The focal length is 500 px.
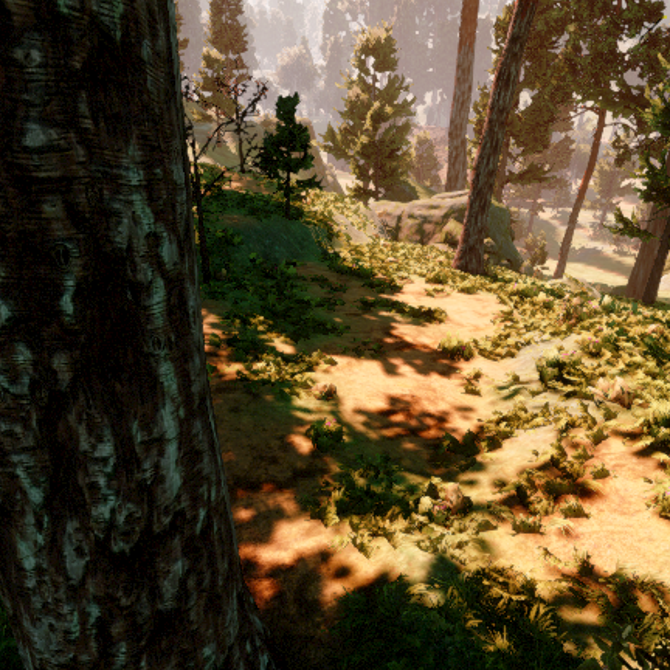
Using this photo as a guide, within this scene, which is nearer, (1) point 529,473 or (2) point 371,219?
(1) point 529,473

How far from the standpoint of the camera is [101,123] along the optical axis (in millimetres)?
1419

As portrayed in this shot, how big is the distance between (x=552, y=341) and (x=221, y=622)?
7513 mm

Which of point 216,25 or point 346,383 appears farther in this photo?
point 216,25

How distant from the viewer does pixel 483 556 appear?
421cm

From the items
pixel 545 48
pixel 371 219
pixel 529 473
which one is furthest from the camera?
pixel 545 48

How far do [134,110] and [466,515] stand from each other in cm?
449

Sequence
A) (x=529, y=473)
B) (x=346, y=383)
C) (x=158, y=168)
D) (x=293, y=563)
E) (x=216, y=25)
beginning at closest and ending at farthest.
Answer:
1. (x=158, y=168)
2. (x=293, y=563)
3. (x=529, y=473)
4. (x=346, y=383)
5. (x=216, y=25)

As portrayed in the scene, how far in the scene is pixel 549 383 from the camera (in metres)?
6.94

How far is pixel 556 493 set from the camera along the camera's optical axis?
15.9 feet

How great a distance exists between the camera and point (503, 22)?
36.4m

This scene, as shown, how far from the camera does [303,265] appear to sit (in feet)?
47.8

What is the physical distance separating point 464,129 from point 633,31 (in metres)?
11.8

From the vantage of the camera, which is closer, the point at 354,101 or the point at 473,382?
the point at 473,382

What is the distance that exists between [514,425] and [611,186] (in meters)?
79.9

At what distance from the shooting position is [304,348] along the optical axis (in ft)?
28.9

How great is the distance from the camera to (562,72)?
3245 centimetres

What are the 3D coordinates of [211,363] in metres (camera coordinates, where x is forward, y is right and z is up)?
(7.76, -1.84, -0.44)

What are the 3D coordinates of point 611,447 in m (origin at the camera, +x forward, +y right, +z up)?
(5.34, 3.13, -1.27)

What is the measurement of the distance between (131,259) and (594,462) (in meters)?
5.24

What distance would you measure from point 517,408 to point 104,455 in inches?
233

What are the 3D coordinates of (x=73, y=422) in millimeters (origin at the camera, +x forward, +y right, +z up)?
(1692, -840, -286)

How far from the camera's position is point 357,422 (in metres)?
6.56
